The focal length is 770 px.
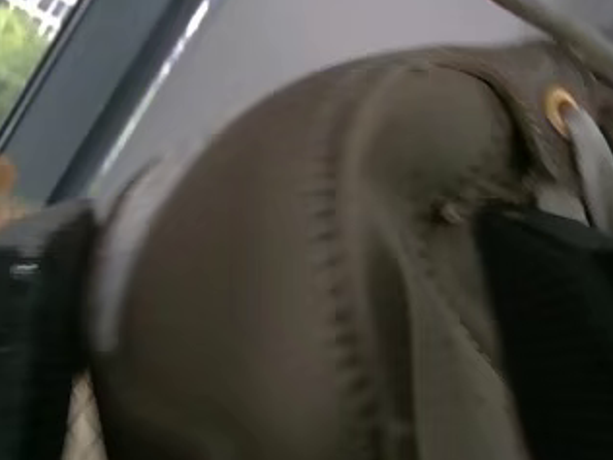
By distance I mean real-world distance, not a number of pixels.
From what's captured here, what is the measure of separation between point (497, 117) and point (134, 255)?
0.062 meters

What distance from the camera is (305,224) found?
0.083 meters

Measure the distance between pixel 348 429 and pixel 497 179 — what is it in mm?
55

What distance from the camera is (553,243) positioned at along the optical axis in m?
0.092

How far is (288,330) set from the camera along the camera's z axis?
7.8cm

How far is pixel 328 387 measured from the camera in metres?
0.077

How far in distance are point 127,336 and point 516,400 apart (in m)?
0.046

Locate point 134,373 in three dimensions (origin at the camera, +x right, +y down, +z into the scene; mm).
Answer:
(-18, 15, 80)

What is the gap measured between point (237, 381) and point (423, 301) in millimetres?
30

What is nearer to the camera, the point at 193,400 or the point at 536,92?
the point at 193,400

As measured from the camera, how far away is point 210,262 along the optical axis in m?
0.081

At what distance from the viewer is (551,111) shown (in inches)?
5.05

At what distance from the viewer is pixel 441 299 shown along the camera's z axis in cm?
10.2

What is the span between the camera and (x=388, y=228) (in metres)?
0.093

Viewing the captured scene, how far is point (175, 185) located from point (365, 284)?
2.5 cm

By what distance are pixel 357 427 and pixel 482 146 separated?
54 millimetres

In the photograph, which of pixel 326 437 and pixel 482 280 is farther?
pixel 482 280

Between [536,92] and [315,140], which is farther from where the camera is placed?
[536,92]

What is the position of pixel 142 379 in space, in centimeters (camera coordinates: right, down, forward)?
(-1.7, 1.5, 7.9)

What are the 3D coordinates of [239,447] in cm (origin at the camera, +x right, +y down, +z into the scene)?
(-0.6, 2.1, 7.4)

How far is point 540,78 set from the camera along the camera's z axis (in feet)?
0.425
